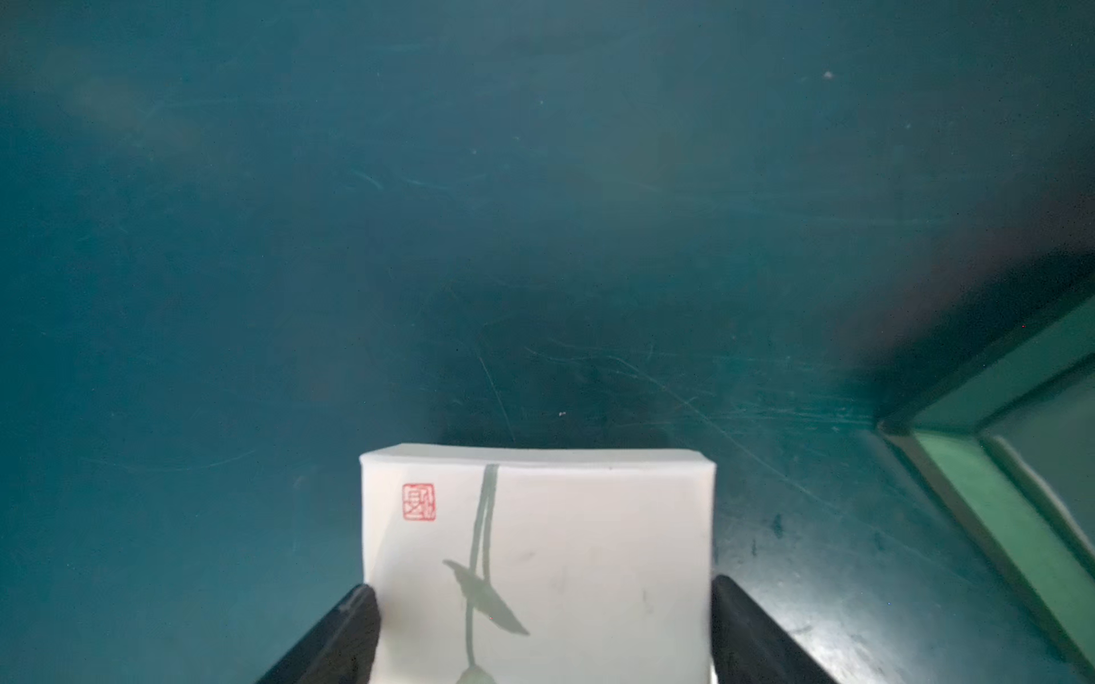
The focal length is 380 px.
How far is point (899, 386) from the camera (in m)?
0.11
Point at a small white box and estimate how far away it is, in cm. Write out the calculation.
Position in the image: (592, 533)
Edges: (363, 564), (711, 564)
Span in pixels = 711 − 363 = 348 px
True span ≈ 7.8 cm
Distance = focal length × true span ÷ span in pixels = 380 × 7.8 ÷ 348 = 8.5 cm
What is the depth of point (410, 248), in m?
0.14
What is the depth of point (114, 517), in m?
0.15
